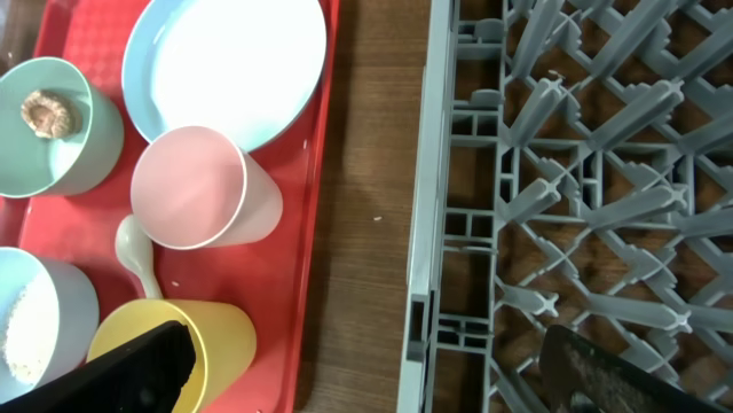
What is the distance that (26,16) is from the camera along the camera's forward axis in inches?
15.19

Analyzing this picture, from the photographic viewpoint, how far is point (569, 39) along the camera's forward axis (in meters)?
0.256

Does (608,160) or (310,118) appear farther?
(310,118)

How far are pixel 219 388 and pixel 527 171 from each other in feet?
0.795

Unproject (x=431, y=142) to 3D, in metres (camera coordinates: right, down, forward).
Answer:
(0.034, -0.031, 0.182)

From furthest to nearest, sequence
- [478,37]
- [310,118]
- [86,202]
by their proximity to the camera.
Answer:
[86,202] → [310,118] → [478,37]

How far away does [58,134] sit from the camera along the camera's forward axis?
329 millimetres

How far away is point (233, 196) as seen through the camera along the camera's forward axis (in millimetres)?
304

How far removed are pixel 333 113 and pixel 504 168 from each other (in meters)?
0.139

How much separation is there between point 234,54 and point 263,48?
28 millimetres

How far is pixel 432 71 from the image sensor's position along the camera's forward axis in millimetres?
187

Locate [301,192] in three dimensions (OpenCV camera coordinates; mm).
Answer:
(-48, -11, 294)

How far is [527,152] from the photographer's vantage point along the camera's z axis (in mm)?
252

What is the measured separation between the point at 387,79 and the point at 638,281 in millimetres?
226

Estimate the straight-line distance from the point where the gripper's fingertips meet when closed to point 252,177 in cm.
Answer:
15.7

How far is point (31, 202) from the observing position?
1.126 ft

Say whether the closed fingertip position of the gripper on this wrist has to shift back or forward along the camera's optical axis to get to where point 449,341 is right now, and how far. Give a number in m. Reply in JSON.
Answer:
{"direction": "forward", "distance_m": 0.155}

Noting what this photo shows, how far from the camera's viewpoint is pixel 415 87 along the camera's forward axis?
0.294 m

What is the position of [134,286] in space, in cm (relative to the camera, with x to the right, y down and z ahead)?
(-19.1, 6.7, 30.8)

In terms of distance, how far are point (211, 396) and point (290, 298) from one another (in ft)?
0.285

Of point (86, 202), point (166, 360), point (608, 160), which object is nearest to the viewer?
point (166, 360)

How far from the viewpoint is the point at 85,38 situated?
365 millimetres

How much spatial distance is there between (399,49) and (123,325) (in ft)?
0.902

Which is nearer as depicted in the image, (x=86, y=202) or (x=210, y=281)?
(x=210, y=281)

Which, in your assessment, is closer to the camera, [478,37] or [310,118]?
[478,37]

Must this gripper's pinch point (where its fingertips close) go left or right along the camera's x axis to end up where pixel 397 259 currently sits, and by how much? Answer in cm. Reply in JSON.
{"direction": "right", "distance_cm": 2.6}

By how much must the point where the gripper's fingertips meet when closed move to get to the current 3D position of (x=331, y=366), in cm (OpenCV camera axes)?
(-2.2, 8.2, 17.5)
